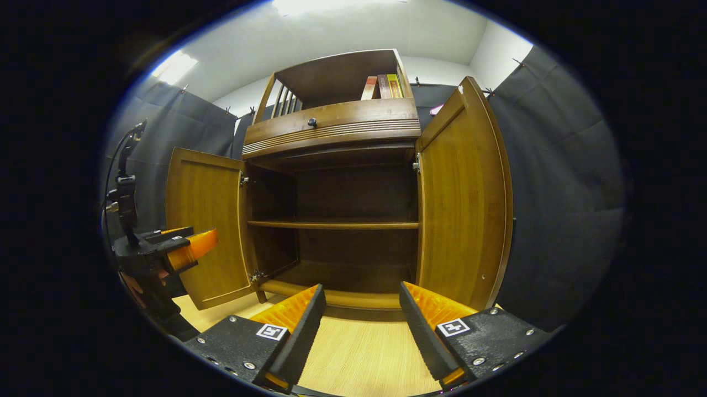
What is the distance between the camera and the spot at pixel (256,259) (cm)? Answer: Looks like 58.4 cm.
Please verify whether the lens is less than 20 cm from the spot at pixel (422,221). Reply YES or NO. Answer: NO
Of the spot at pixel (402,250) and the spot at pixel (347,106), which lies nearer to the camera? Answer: Closer: the spot at pixel (347,106)
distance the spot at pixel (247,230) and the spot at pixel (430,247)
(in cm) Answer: 59.0 cm or so.
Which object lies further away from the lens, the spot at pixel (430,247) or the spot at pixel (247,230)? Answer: I'd go with the spot at pixel (247,230).
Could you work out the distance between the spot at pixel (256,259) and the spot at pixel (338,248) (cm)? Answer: The distance is about 42.9 cm.
